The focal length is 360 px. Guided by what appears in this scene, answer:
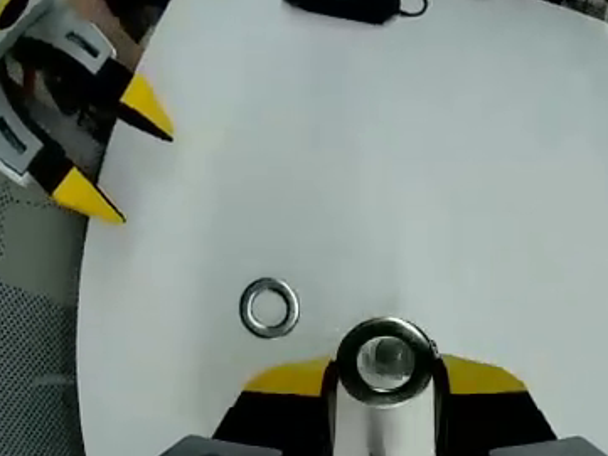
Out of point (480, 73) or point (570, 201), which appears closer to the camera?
point (570, 201)

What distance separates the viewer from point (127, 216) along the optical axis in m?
0.233

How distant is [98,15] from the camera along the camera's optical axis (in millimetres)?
362

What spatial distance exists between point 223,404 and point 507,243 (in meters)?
0.212

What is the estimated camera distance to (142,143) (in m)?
0.251

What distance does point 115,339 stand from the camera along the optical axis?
20.6 centimetres

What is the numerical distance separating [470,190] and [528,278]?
74mm

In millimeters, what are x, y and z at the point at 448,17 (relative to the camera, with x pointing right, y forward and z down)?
(137, 287, -211)

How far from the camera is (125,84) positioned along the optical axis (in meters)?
0.189

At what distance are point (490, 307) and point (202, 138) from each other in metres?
0.231

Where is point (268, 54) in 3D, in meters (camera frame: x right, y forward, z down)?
(-0.034, 0.274, -0.144)

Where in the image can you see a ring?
(268,307)

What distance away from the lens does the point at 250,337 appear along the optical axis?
0.669 feet

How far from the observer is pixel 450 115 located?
24.7 cm

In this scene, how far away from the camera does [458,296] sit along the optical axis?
0.204 metres

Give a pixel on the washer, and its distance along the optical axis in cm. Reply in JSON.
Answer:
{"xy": [386, 357], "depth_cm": 12.9}

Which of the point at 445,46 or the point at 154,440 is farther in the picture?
the point at 445,46

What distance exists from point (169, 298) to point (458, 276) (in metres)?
0.185

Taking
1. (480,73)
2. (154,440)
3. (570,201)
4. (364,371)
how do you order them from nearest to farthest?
(364,371)
(154,440)
(570,201)
(480,73)
